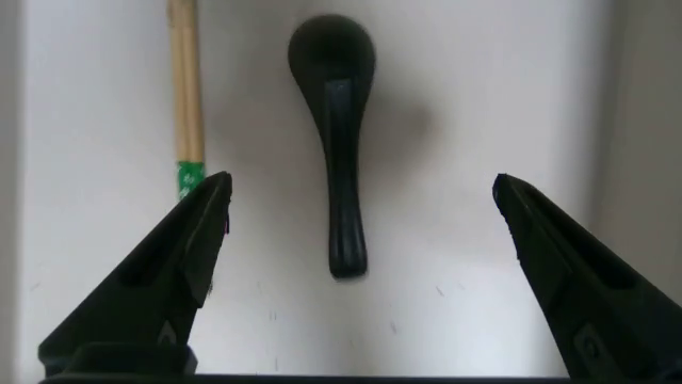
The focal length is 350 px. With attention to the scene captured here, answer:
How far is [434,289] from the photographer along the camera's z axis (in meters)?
0.204

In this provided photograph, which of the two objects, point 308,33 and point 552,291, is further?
point 308,33

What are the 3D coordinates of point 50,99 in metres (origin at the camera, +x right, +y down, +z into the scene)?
(-0.157, -0.050, 0.191)

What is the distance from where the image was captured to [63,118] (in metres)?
0.192

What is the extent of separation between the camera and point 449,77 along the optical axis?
0.193 meters

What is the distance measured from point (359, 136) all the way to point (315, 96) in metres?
0.033

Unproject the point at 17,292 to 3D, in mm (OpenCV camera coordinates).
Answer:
(-182, 58, 199)

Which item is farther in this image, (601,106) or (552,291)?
(601,106)

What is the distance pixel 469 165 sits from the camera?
0.654 ft

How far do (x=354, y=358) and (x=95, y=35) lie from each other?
0.231m

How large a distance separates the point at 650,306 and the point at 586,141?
0.158 meters

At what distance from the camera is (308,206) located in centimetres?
20.0

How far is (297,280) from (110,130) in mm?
133

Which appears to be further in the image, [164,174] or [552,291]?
[164,174]

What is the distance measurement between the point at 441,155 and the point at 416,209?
0.034 m

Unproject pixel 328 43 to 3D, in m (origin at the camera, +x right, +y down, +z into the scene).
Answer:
(-0.005, -0.076, 0.179)

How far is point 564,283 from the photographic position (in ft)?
0.278

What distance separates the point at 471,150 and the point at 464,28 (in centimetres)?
6.7

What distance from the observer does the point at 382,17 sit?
19.1cm

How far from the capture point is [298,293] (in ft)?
0.665

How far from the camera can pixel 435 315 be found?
20.4 cm
